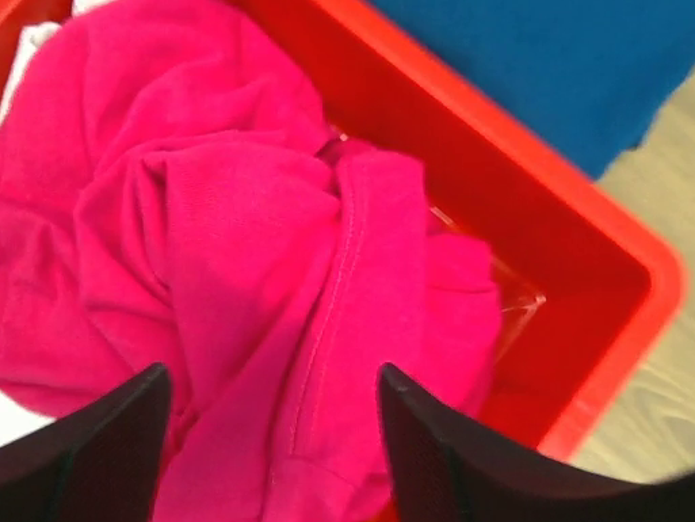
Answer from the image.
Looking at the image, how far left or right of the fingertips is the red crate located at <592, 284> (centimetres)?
right: 14.1cm
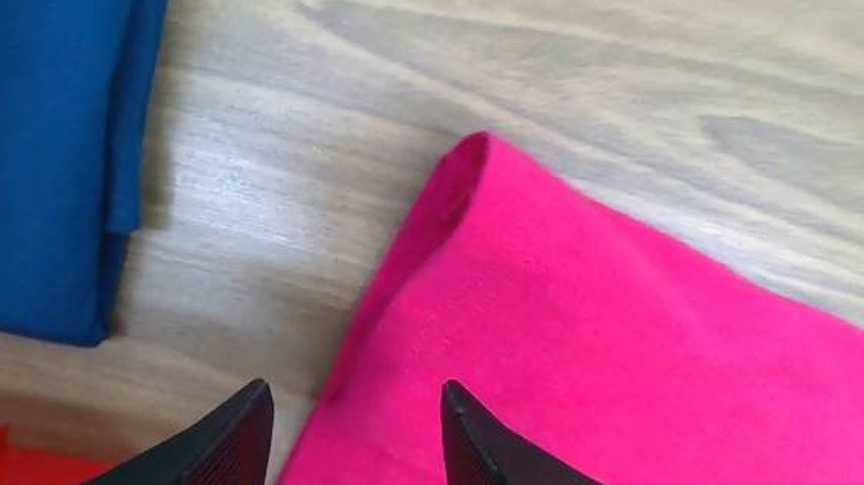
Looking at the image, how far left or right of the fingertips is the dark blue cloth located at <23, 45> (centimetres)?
left: 7.7cm
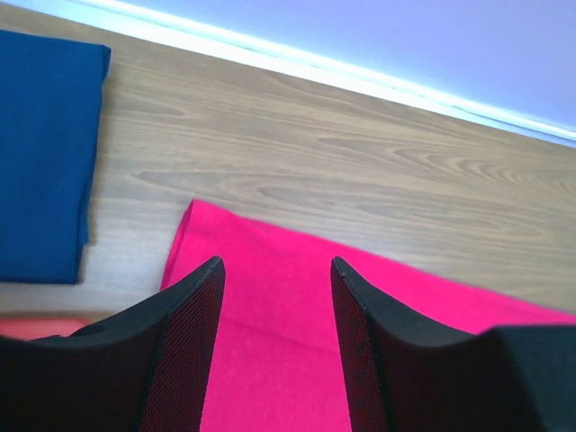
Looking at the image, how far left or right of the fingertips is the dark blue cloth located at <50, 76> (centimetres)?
left: 20.3cm
